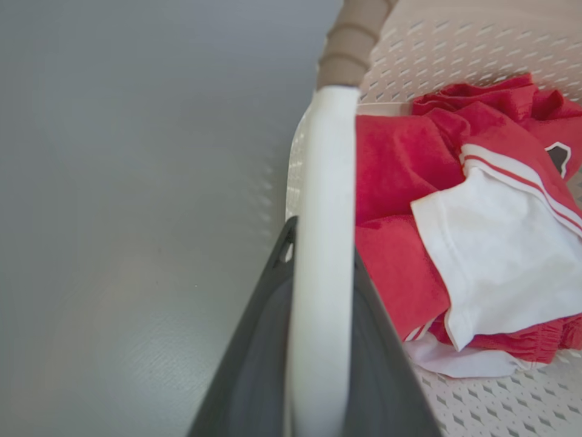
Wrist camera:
<question>What's the depth to pixel (507,234)?</question>
<answer>16 centimetres.</answer>
<question>What's the depth to pixel (404,191)?</question>
<answer>16 centimetres.</answer>
<question>What's the depth to pixel (407,131)?</question>
<answer>16 centimetres.</answer>
<question>What's the depth to pixel (488,170)?</question>
<answer>15 centimetres.</answer>
<question>What's the depth to pixel (377,240)?</question>
<answer>15 centimetres.</answer>
<question>What's the depth to pixel (451,204)?</question>
<answer>15 centimetres.</answer>
<question>Report the depth value at pixel (521,136).</question>
<answer>16 centimetres.</answer>
